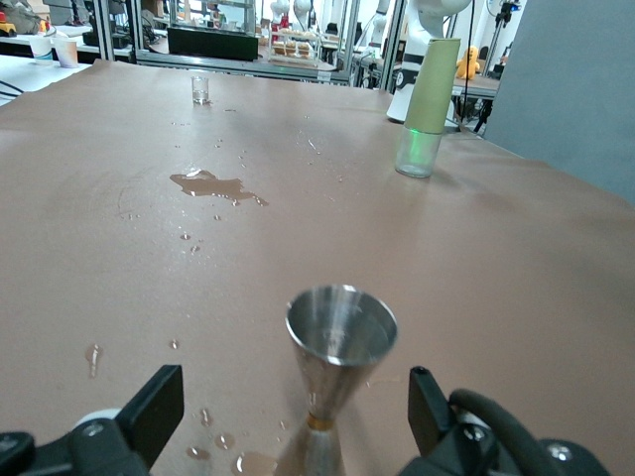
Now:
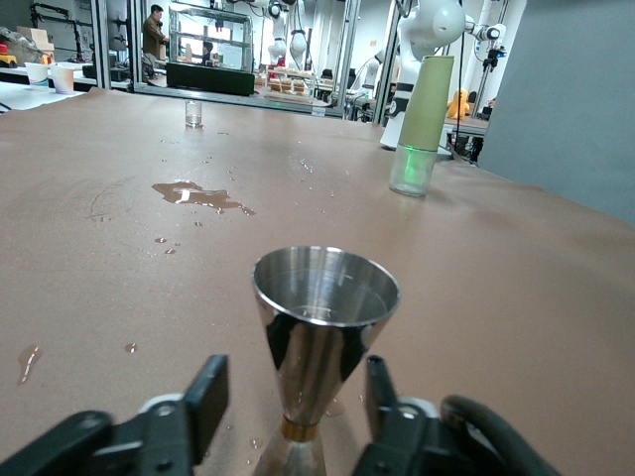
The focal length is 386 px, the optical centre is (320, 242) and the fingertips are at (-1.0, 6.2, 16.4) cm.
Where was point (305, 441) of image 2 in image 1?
[325, 430]
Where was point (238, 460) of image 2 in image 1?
[270, 437]
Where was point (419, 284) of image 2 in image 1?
[422, 274]
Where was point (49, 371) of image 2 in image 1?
[111, 366]
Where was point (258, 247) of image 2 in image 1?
[274, 240]
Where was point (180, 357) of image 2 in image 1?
[215, 352]
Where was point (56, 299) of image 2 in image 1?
[104, 300]
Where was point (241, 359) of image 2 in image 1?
[266, 351]
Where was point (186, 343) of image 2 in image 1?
[219, 339]
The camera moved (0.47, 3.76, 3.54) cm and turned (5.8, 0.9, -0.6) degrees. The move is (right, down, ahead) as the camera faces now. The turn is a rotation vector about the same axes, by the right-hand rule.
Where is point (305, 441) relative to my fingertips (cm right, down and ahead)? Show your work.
Same point in image 1: (325, 430)
Lens distortion: small
Without the rotation = (325, 430) rotated by (-5.8, -0.9, 0.6) degrees = (317, 481)
Parallax in y = 481 − 441 = 40 px
Pixels from centre = 481 − 242 = 239 px
Depth = (focal length × move down − pixels from centre × move ahead) ÷ parallax = (386 × 3.76 − 239 × 3.54) ÷ 40 = (1451.36 − 846.06) ÷ 40 = 605.3 ÷ 40 = 15.1 cm
Right of the camera = (x − centre x) × depth ÷ focal length = (305 − 320) × 15.1 ÷ 386 = -0.6 cm
Down from the camera = (y − centre y) × depth ÷ focal length = (441 − 242) × 15.1 ÷ 386 = 7.8 cm
From the fingertips = (right, down, depth) − fingertips = (-0.6, 7.8, 15.1) − (-1.0, 6.2, 16.4) = (0.4, 1.6, -1.3) cm
Would closing now pinch that exact spot? maybe
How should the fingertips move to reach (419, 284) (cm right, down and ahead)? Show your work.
Same point in image 1: (422, 274)
Lens distortion: small
Without the rotation = (422, 274) rotated by (-5.8, -0.9, 0.6) degrees = (416, 315)
Parallax in y = 315 − 284 = 31 px
Pixels from centre = 315 − 242 = 73 px
Depth = (focal length × move down − pixels from centre × move ahead) ÷ parallax = (386 × 3.76 − 73 × 3.54) ÷ 31 = (1451.36 − 258.42) ÷ 31 = 1192.94 ÷ 31 = 38.5 cm
Right of the camera = (x − centre x) × depth ÷ focal length = (419 − 320) × 38.5 ÷ 386 = 9.9 cm
Down from the camera = (y − centre y) × depth ÷ focal length = (284 − 242) × 38.5 ÷ 386 = 4.2 cm
From the fingertips = (right, down, depth) − fingertips = (9.9, 4.2, 38.5) − (-1.0, 6.2, 16.4) = (10.9, -2.0, 22.1) cm
Would closing now pinch that exact spot? no
